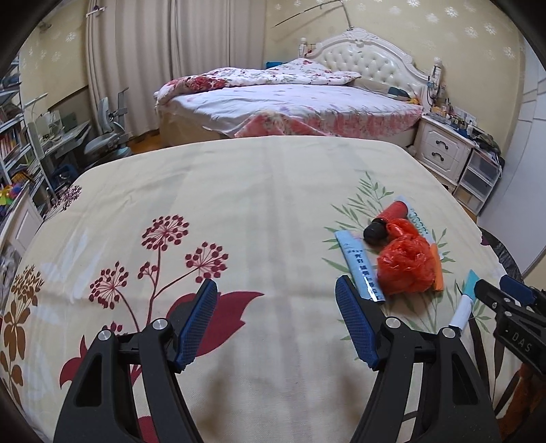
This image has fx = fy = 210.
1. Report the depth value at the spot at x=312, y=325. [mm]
141
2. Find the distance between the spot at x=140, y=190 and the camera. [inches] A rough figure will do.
10
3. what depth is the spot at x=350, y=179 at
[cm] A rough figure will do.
28
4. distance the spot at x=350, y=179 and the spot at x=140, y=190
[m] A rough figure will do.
0.31
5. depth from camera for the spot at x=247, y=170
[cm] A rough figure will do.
29
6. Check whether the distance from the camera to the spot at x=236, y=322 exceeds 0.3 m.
no
